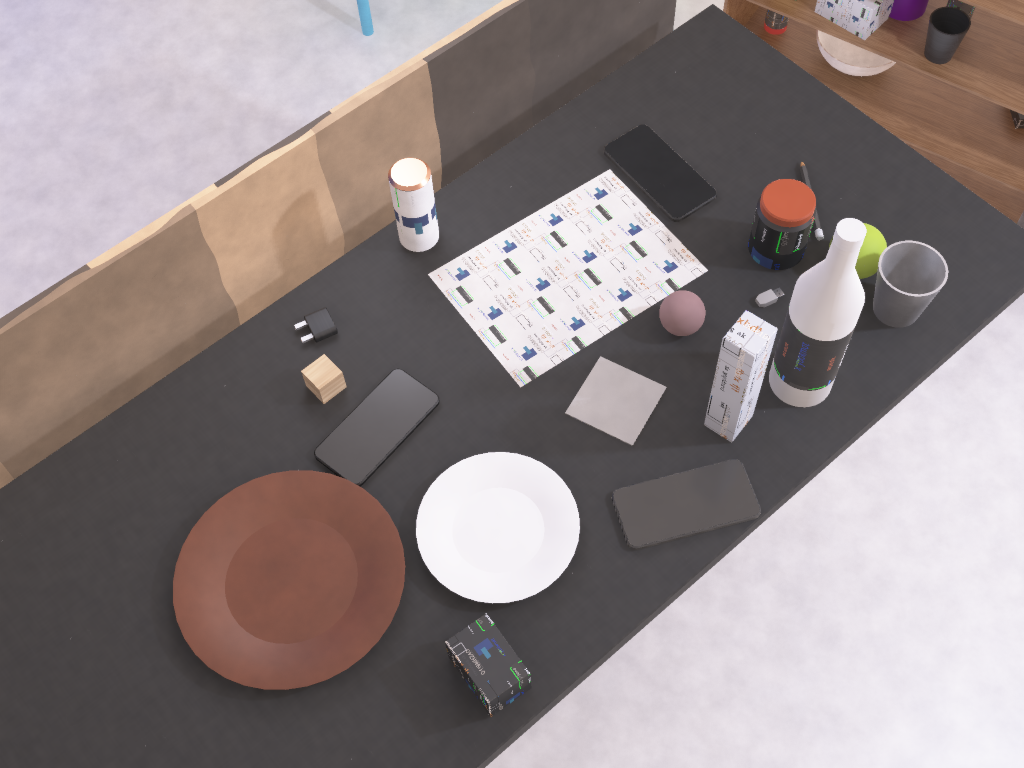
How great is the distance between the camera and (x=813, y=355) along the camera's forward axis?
1.378m

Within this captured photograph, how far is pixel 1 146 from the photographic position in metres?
2.844

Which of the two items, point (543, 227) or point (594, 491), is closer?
point (594, 491)

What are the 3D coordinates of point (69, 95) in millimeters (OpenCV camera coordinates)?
(-1054, -688, 2919)

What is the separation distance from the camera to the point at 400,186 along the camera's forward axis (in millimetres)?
1501

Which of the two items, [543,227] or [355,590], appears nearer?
[355,590]

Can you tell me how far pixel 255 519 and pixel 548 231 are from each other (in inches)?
21.22

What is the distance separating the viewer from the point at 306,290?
158.9 centimetres

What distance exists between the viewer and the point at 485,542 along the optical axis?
1.400 meters

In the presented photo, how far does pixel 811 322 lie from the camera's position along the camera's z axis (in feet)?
4.364

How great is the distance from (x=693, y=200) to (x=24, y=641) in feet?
3.231

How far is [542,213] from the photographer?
1.640 m

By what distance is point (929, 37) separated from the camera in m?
2.325

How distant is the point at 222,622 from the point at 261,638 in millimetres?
48

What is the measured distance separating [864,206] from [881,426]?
877mm

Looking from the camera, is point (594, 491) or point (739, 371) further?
point (594, 491)

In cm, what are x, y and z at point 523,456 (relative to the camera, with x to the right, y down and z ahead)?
(1.4, 8.5, 143.9)
